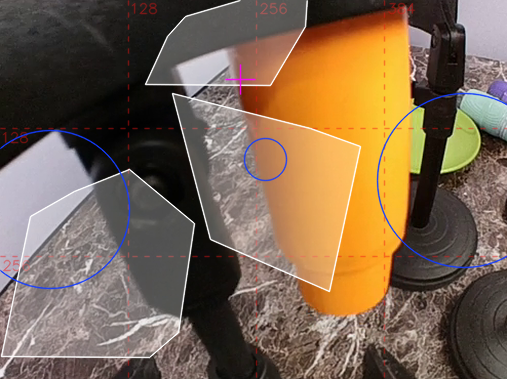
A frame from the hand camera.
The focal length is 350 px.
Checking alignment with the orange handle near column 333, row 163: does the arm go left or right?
right
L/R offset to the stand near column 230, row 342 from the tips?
left 0.8 centimeters
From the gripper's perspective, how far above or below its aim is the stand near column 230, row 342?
up 1.2 centimeters
